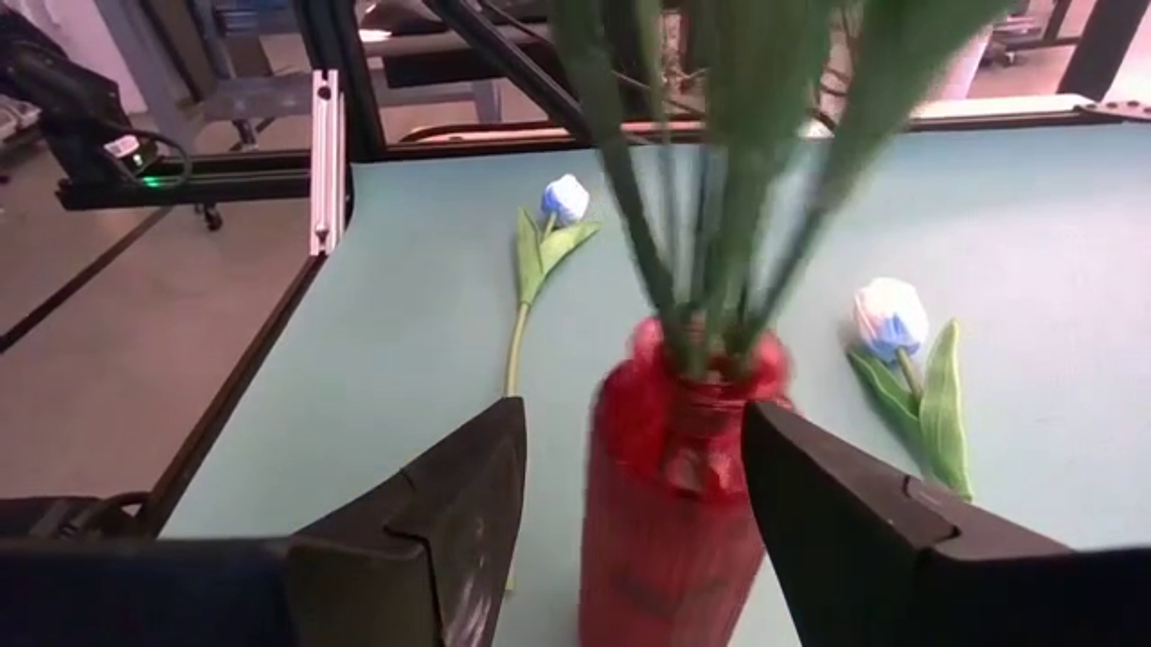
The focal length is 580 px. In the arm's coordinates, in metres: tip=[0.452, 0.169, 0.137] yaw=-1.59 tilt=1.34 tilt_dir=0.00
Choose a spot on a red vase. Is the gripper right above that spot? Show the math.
Red vase: at (669, 513)
Going straight down, the gripper lands at: (642, 518)
Error right in the picture ~ 0.006 m
Error up in the picture ~ -0.001 m
Picture right, in the arm's axes = (cos(yaw), sin(yaw)) = (cos(-1.59), sin(-1.59)) = (-0.019, -1.000)
Picture up, in the arm's axes = (-sin(yaw), cos(yaw)) = (1.000, -0.019)
Move = error right * picture right + error up * picture up = 0.006 * (-0.019, -1.000) + (-0.001) * (1.000, -0.019) = (-0.001, -0.006) m
New position = tip + move = (0.452, 0.169) + (-0.001, -0.006) = (0.451, 0.163) m
Length of the move = sqrt((-0.001)**2 + (-0.006)**2) = 0.006 m
Lined up (within 0.02 m)? 0.006 < 0.02, so yes
